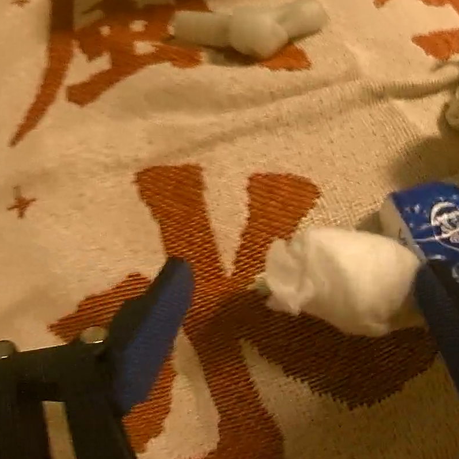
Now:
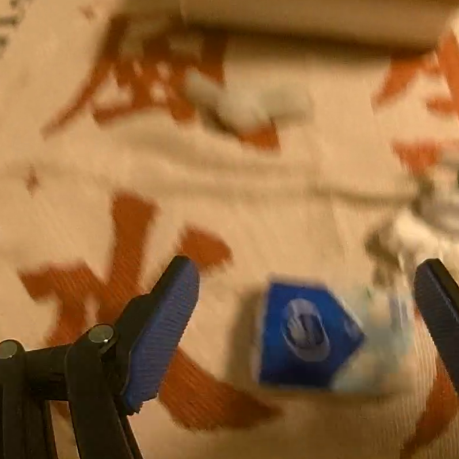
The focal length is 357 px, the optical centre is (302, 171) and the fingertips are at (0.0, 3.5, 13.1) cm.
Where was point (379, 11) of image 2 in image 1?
out of view
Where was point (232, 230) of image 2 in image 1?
[302, 162]
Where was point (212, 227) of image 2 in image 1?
[278, 166]
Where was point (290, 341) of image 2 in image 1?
[450, 245]
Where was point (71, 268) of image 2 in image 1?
[117, 286]
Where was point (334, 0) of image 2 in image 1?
out of view
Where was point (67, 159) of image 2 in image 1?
[54, 156]
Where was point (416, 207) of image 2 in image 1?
out of view
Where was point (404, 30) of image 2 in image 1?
out of view
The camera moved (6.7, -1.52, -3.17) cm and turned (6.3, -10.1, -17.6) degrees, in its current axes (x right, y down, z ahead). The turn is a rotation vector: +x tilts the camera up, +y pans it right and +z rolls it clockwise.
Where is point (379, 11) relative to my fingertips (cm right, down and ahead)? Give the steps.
In image 1: out of view, so can't triangulate
Estimated depth ~ 23.5 cm
Right of the camera ~ 5.6 cm
Down from the camera ~ -11.5 cm
From the fingertips = (right, down, depth) - fingertips = (5.6, -11.5, 23.5) - (0.0, 3.5, 13.1) = (5.6, -15.0, 10.4) cm
Between the fingers? no
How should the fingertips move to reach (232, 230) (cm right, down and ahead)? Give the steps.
In image 1: (302, 162)
Lens distortion: small
Corrected for the turn = (302, 162) rotated by (-6.3, 10.1, 17.6) degrees = (361, 211)
Parallax in x = 361 - 232 = 129 px
Pixels from centre = 361 - 302 = 59 px
Depth = (focal length * move right - pixels from centre * move ahead) / parallax = (357 * 6.7 - 59 * (-3.17)) / 129 = (2391.9 - (-187.03)) / 129 = 2578.93 / 129 = 20.0 cm
Right of the camera = (x - centre x) * depth / focal length = (232 - 302) * 20.0 / 357 = -3.9 cm
Down from the camera = (y - centre y) * depth / focal length = (230 - 171) * 20.0 / 357 = 3.3 cm
From the fingertips = (right, down, depth) - fingertips = (-3.9, 3.3, 20.0) - (0.0, 3.5, 13.1) = (-3.9, -0.2, 6.9) cm
Between the fingers? no
